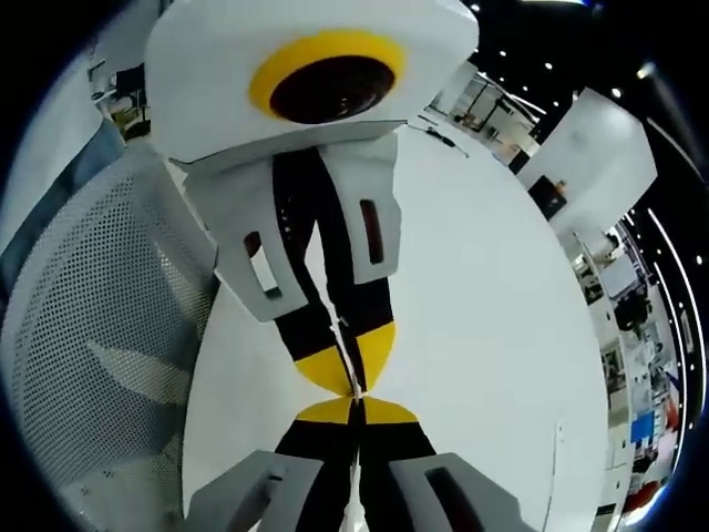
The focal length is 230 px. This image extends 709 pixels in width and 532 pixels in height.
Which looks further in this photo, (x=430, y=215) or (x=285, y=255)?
(x=430, y=215)

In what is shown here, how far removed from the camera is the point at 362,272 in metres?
0.098

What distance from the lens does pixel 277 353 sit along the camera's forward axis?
20.1 cm

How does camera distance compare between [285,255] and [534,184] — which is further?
[534,184]

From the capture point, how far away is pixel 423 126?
2.686 feet

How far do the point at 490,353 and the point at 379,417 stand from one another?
285 mm

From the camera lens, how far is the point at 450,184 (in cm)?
53.9

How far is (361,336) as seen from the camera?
0.106 metres

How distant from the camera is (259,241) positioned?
0.271ft

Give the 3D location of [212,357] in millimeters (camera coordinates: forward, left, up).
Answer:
(175, 131, -70)

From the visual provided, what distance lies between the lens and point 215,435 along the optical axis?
13.9cm

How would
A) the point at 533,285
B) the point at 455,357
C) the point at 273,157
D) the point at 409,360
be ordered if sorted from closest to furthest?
the point at 273,157 → the point at 409,360 → the point at 455,357 → the point at 533,285

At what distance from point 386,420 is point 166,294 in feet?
0.681

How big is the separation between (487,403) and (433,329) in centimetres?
13.3

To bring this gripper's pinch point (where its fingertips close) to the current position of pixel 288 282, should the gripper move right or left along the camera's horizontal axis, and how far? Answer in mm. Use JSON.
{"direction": "left", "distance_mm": 38}

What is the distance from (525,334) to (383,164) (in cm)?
42.5

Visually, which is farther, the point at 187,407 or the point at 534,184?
the point at 534,184

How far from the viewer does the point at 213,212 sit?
69 millimetres

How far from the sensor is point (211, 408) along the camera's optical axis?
15.1 centimetres

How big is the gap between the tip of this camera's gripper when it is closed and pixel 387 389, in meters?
0.107

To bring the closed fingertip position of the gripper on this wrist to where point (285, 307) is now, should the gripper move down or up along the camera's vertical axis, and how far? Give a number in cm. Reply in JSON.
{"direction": "up", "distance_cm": 4.4}

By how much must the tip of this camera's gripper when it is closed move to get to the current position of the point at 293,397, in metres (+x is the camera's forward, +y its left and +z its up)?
(0.057, 0.068, -0.049)

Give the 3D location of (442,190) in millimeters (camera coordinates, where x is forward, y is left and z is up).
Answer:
(498, -203, 214)

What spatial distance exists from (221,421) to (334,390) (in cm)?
12.8

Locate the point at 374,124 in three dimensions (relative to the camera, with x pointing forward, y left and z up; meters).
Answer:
(0.061, -0.006, 0.049)

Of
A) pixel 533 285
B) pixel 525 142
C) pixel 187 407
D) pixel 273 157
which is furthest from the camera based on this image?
pixel 525 142

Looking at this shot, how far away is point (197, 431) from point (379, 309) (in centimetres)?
18.9
